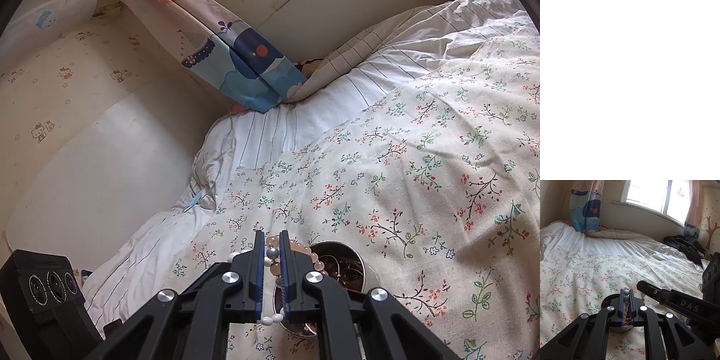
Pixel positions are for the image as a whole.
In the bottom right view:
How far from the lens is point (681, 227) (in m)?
1.112

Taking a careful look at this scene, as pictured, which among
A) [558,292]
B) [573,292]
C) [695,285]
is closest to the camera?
[558,292]

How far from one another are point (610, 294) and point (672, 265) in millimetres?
512

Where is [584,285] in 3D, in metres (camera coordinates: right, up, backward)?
(-0.156, -0.052, -0.262)

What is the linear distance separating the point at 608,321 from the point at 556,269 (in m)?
0.386

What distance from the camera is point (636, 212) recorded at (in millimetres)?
894

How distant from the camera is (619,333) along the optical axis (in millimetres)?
166

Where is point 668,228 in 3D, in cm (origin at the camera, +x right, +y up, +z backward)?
(59.0, 62.0, -108.9)

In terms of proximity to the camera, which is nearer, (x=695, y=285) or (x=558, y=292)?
(x=558, y=292)

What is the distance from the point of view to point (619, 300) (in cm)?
9.3

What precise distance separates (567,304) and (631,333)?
0.649ft

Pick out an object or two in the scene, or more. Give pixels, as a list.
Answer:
- white-and-grey bead strand (626, 299)

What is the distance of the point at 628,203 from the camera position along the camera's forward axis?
3.000 feet

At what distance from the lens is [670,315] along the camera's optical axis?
0.066m

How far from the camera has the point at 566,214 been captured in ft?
2.196

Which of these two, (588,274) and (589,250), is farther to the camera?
(589,250)

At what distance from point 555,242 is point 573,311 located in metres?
0.469

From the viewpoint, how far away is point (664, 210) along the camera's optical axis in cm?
103.1
